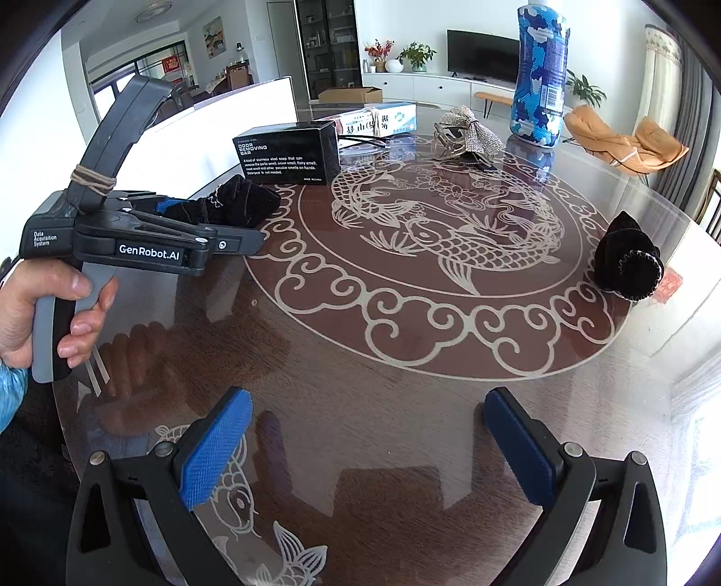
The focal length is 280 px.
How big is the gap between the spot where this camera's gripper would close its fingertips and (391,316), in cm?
3.9

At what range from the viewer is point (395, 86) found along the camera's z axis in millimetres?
2206

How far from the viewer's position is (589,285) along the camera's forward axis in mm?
148

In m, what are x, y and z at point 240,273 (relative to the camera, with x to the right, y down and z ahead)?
(-0.087, -0.025, 0.178)

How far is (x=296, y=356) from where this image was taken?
136 millimetres

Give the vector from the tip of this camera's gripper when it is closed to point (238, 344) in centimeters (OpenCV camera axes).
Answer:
(-7.2, -1.7, 1.3)

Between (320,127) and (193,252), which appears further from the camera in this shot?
(320,127)

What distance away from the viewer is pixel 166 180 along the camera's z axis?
0.776 feet

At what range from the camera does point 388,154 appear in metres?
0.282

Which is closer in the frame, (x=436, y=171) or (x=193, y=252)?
(x=193, y=252)

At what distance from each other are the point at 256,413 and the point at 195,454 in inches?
2.23

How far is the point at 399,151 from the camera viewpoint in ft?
0.939

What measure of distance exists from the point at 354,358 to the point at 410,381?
0.029 m

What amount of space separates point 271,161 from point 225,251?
0.130m

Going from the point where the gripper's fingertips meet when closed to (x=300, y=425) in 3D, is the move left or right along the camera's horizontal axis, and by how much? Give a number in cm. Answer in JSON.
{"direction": "left", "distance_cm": 3.0}

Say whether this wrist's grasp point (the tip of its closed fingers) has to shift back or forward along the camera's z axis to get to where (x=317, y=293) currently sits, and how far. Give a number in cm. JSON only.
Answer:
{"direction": "forward", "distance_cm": 3.1}

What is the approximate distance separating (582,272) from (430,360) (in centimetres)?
13.9

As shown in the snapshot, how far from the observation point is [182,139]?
0.743ft

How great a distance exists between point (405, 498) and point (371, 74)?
11.049 feet

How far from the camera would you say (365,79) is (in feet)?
7.493

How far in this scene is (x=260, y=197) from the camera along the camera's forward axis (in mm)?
196

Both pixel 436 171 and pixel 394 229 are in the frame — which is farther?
pixel 436 171

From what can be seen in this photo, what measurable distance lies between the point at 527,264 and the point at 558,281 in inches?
0.97

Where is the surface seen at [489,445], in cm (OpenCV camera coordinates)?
(5.4, 5.9, 10.1)

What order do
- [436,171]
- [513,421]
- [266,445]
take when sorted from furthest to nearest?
[436,171]
[266,445]
[513,421]

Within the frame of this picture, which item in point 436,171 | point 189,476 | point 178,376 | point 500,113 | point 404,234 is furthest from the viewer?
point 500,113

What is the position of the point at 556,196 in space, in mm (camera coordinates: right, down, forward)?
(196, -116, 219)
